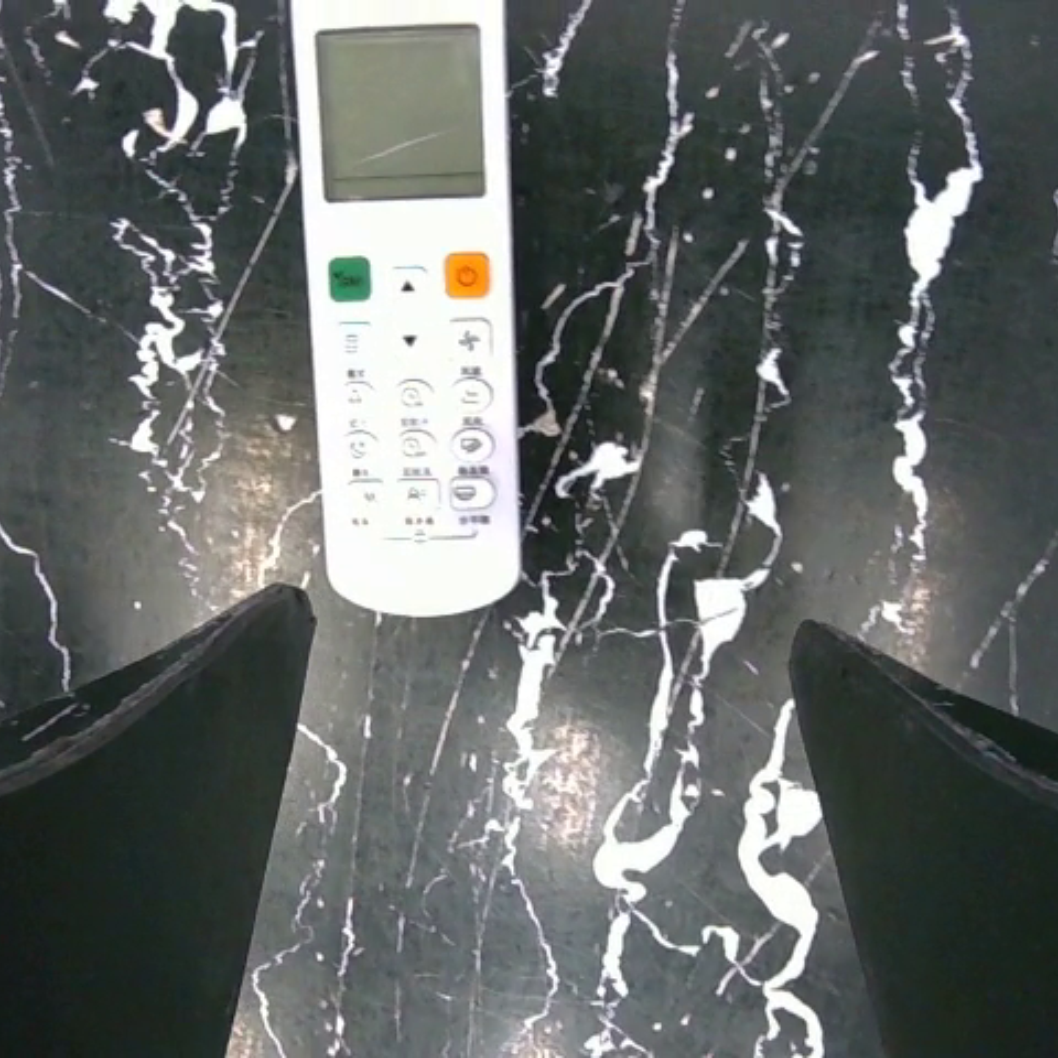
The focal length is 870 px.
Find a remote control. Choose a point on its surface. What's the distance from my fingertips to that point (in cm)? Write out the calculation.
Where the fingertips would meet: at (545, 651), depth ~ 14.9 cm
Remote control: at (402, 78), depth ~ 18.6 cm
Forward = object depth - fingertip depth = 18.6 - 14.9 = 3.7 cm
Right of the fingertips ~ -3.2 cm
Down from the fingertips ~ -11.9 cm
Distance = sqrt(forward**2 + right**2 + down**2) = sqrt(3.7**2 + (-3.2)**2 + (-11.9)**2) = 12.9 cm
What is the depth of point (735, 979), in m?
0.246
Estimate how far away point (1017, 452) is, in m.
0.221
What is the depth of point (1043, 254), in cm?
21.2
